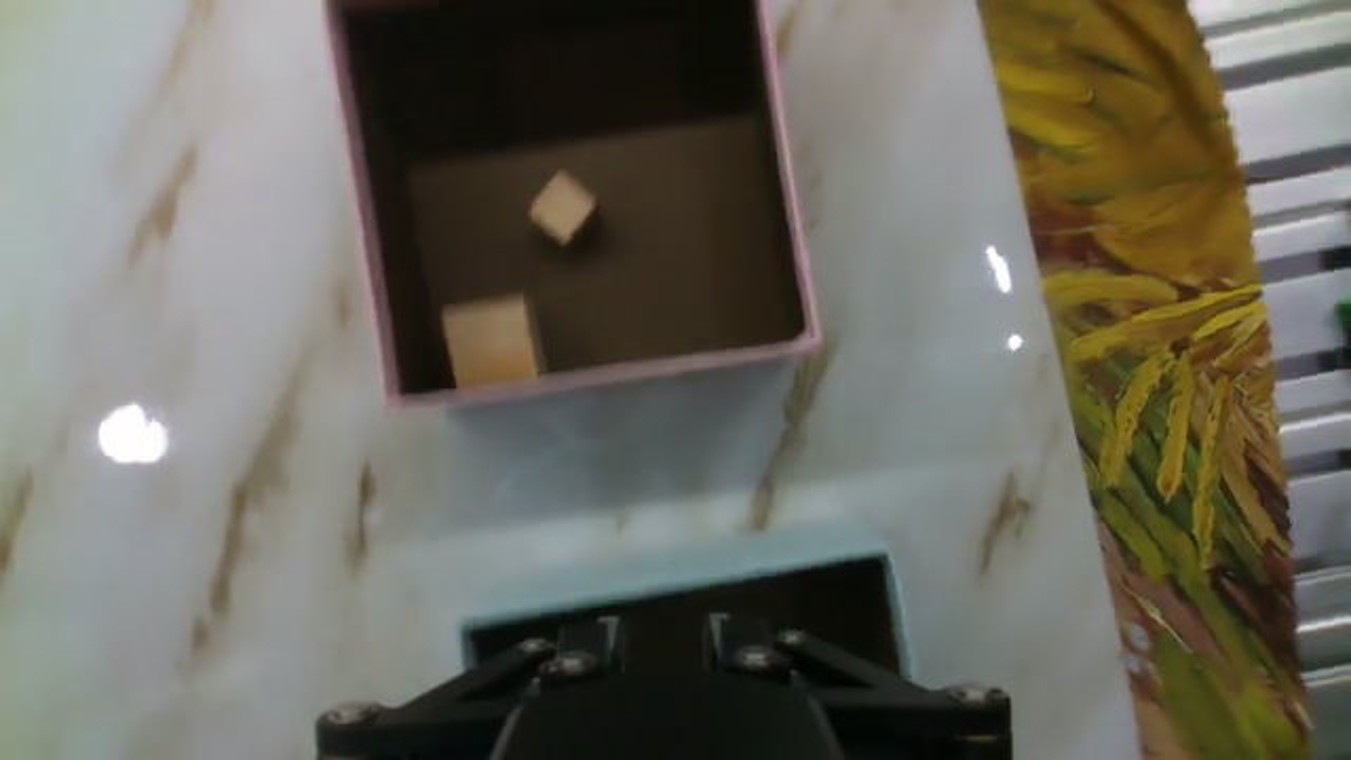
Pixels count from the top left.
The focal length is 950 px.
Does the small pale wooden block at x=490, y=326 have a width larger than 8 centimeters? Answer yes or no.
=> No.
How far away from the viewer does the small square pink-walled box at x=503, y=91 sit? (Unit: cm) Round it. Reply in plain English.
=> In this image, the depth of the small square pink-walled box at x=503, y=91 is roughly 38 centimeters.
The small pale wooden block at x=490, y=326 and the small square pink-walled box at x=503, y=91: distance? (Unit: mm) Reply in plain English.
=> Measured point to point, the small pale wooden block at x=490, y=326 and the small square pink-walled box at x=503, y=91 are 98 millimeters apart.
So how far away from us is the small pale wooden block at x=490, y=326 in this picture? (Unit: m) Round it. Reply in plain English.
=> Seen from the camera, the small pale wooden block at x=490, y=326 lies at a depth of 0.35 meters.
